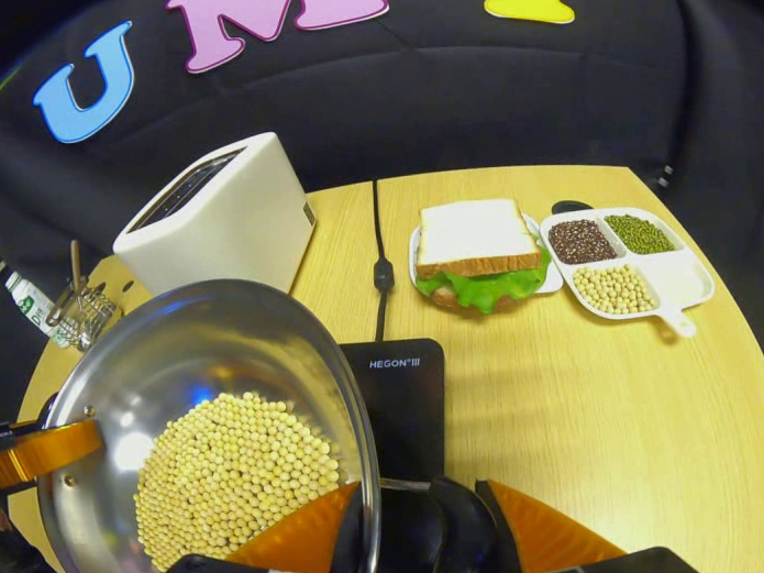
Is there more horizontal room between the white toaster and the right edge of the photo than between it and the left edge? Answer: yes
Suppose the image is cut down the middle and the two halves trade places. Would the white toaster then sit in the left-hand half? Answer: no
